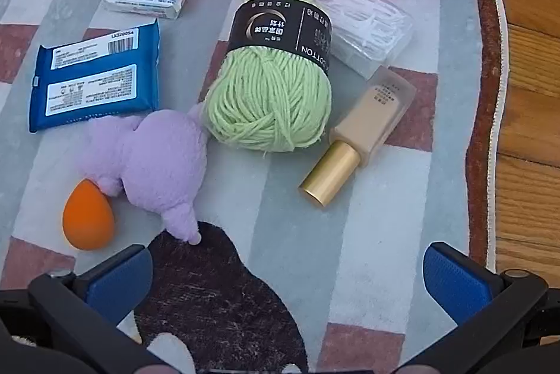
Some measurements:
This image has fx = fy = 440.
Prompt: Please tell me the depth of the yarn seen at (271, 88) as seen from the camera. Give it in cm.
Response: 27 cm

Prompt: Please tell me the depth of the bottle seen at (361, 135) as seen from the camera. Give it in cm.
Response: 30 cm

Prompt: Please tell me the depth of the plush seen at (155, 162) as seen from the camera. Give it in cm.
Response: 30 cm

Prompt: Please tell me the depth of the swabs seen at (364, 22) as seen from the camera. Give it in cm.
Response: 34 cm

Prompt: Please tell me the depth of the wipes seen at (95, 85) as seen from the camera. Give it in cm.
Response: 34 cm

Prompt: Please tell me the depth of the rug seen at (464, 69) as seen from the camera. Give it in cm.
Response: 35 cm

